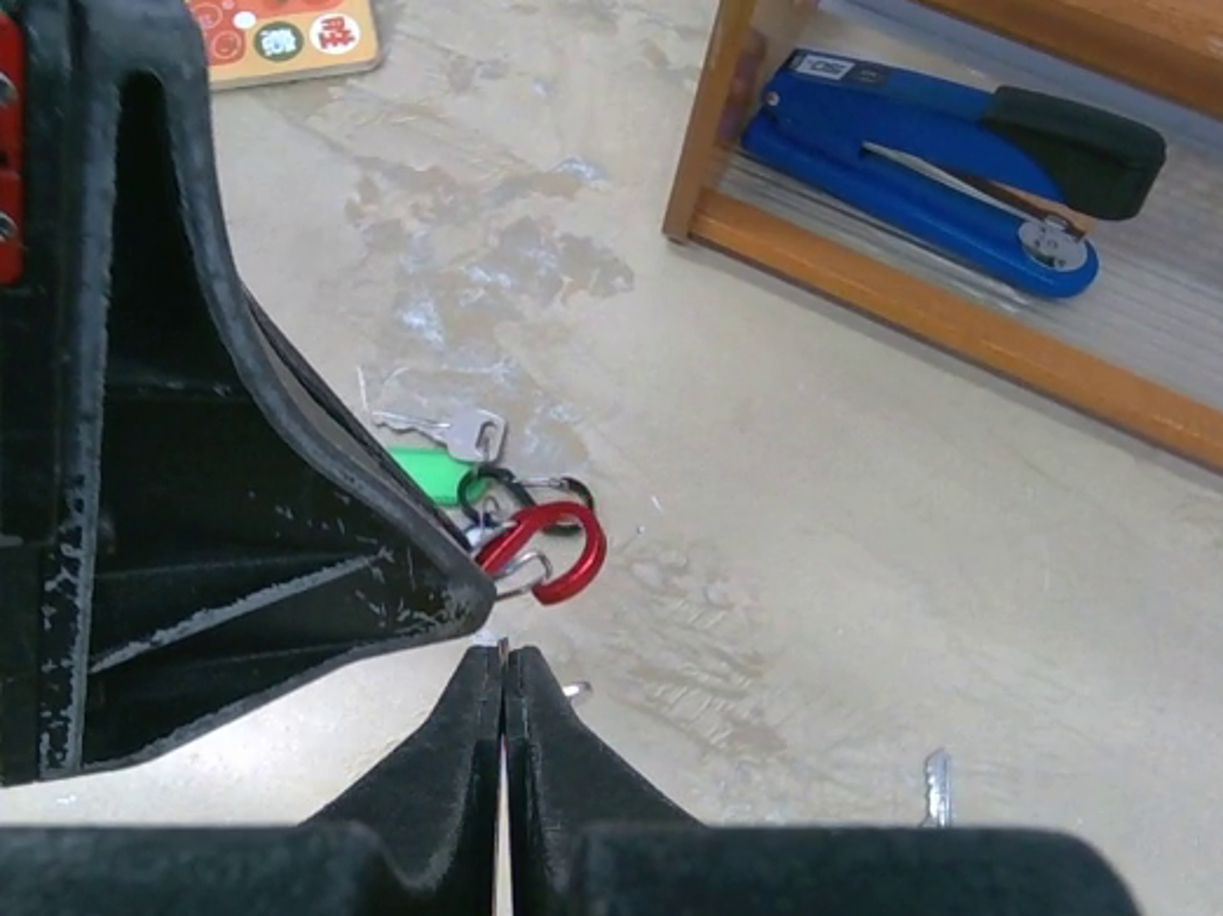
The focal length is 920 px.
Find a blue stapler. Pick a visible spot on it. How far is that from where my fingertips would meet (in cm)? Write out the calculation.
Where the fingertips would meet: pixel (502, 665), depth ≈ 15.0 cm
Blue stapler: pixel (933, 155), depth ≈ 35.6 cm
Ahead = object depth − fingertip depth = 35.6 − 15.0 = 20.6 cm
Right of the fingertips ≈ 16.7 cm
Down from the fingertips ≈ -17.6 cm
Total distance = √(ahead² + right² + down²) = √(20.6² + 16.7² + (-17.6)²) = 31.8 cm
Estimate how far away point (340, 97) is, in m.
0.412
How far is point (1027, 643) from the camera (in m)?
0.337
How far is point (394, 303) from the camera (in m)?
0.378
